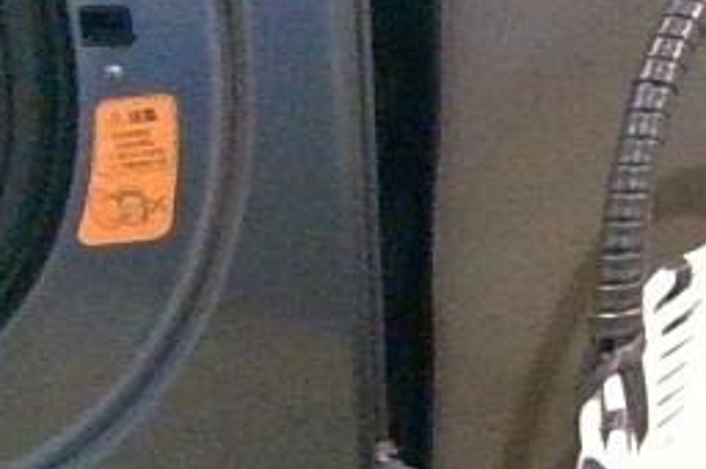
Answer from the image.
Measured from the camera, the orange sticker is 421mm away.
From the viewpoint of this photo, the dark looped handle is 265mm away.
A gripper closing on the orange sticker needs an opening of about 34mm.
